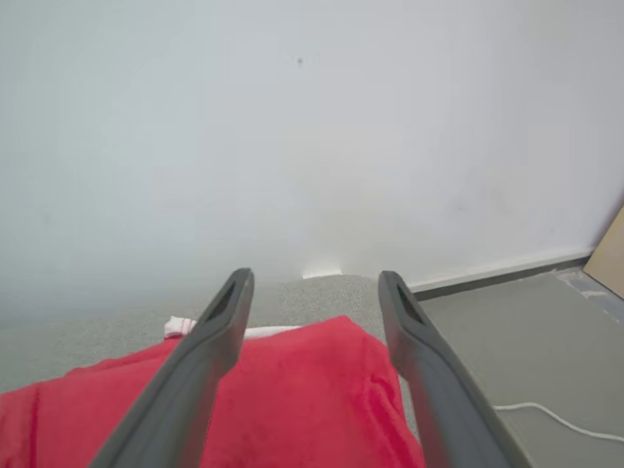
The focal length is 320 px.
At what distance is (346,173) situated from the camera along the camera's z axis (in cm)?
54.3

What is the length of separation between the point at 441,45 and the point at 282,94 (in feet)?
0.81

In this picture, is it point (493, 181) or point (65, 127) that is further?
point (493, 181)

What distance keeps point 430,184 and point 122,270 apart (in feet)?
1.84

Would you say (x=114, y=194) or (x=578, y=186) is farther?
(x=578, y=186)

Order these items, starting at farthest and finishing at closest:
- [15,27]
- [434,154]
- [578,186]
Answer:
1. [578,186]
2. [434,154]
3. [15,27]

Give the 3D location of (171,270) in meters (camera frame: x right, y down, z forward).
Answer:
(-0.240, 0.062, 0.555)

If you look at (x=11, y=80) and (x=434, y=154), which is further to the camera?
(x=434, y=154)

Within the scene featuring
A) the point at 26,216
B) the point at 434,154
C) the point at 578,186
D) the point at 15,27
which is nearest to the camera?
the point at 15,27

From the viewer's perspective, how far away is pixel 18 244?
46.0 cm

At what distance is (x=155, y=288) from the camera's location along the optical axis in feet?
1.86

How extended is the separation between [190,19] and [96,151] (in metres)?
0.21

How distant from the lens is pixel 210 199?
50.4cm

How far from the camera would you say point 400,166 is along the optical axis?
1.856 feet

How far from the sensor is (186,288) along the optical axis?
58.6cm

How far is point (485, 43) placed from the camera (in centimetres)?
48.1

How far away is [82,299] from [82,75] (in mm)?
359

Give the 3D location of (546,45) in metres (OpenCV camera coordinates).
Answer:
(0.386, -0.310, 0.506)

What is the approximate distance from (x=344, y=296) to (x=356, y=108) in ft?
0.93

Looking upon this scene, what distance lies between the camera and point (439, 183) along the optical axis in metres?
0.61

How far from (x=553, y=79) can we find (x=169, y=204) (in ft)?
2.25

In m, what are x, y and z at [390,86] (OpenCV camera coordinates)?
(0.119, -0.223, 0.482)

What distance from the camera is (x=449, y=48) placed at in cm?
47.2
